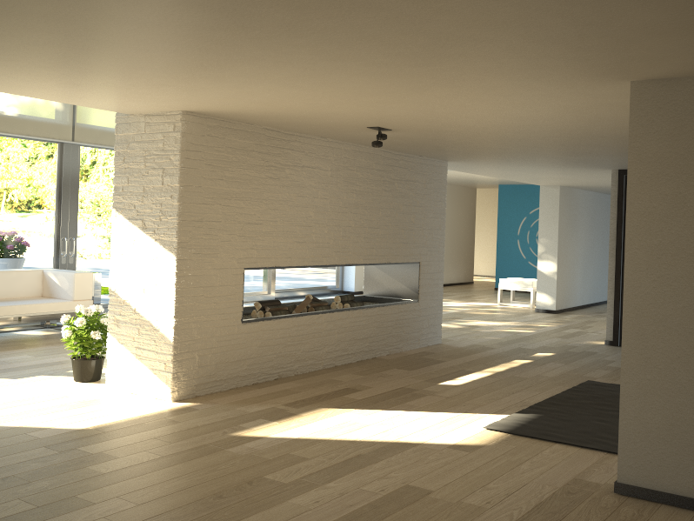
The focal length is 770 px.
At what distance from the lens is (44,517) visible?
3214 millimetres

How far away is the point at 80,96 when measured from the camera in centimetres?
473

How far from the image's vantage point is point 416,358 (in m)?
7.26

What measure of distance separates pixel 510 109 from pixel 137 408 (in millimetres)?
3013

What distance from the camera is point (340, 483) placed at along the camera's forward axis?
3713 millimetres

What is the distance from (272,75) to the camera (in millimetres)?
3805

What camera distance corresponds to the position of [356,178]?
22.4 ft

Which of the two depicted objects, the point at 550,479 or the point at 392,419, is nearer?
the point at 550,479

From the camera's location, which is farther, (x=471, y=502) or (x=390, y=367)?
(x=390, y=367)

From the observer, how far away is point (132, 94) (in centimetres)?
458

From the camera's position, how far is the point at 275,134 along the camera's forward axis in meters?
5.93

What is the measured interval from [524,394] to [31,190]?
6.01 metres

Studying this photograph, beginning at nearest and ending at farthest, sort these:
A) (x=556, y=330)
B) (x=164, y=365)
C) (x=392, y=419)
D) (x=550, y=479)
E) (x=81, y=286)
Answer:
(x=550, y=479) → (x=392, y=419) → (x=164, y=365) → (x=81, y=286) → (x=556, y=330)

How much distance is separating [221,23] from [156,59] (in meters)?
0.82

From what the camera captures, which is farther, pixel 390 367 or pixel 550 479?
pixel 390 367

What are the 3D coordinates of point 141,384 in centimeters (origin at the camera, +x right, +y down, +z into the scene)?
(-142, 85, 544)

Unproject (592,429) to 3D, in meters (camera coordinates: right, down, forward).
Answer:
(1.53, 1.05, 4.78)

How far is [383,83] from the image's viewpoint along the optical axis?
3884mm

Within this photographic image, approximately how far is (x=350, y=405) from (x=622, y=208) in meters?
4.56

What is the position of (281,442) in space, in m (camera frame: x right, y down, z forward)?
(-0.36, 1.01, 4.38)

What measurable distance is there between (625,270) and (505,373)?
3181 millimetres

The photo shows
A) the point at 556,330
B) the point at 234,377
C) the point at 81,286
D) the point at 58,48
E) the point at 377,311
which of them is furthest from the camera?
the point at 556,330

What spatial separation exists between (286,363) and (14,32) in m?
3.62
